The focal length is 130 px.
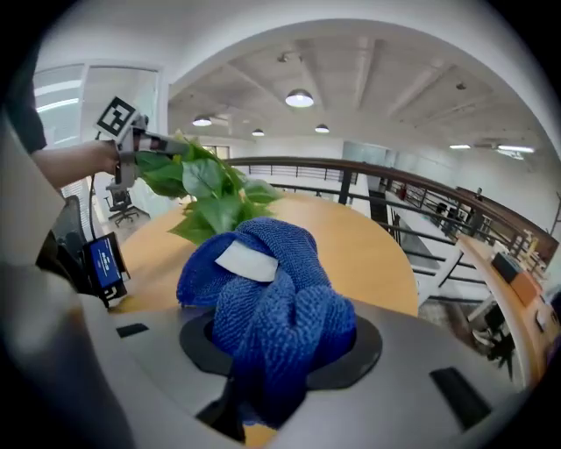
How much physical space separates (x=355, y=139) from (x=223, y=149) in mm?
6146

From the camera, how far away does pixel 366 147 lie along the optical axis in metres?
5.034

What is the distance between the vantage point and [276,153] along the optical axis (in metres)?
6.253

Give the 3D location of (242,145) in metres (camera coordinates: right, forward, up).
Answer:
(-2.120, 6.340, 4.326)

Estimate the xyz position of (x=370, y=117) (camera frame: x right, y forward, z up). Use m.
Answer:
(3.724, 4.010, 4.562)

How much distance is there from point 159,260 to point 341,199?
1017 mm

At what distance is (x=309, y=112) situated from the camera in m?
4.743

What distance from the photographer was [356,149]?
522.7 centimetres

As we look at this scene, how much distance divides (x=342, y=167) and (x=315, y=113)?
606.7cm

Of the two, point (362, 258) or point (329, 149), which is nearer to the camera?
point (362, 258)

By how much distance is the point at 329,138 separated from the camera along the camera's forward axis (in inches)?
202.16

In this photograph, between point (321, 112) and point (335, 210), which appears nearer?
point (335, 210)

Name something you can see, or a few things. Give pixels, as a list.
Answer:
- smooth white label [247, 261]

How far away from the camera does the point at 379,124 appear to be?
4034 mm

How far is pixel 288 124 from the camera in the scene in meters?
5.291

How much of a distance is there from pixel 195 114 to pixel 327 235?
550.2cm

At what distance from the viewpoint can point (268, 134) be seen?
19.173 feet

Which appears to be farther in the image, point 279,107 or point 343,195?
point 279,107
